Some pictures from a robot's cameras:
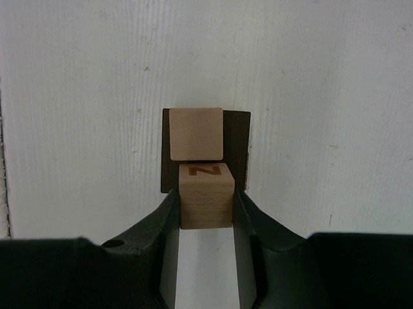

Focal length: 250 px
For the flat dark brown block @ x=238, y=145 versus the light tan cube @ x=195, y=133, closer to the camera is the light tan cube.
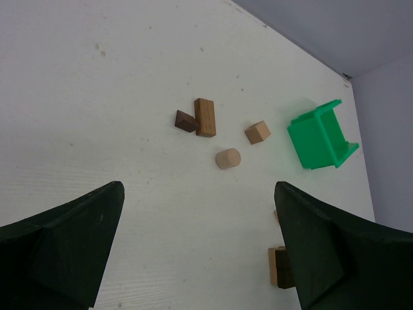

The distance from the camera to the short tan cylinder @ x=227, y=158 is 0.391 meters.
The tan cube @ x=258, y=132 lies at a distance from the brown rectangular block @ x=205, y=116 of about 0.107 meters.
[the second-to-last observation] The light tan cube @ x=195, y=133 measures 0.030 meters across.
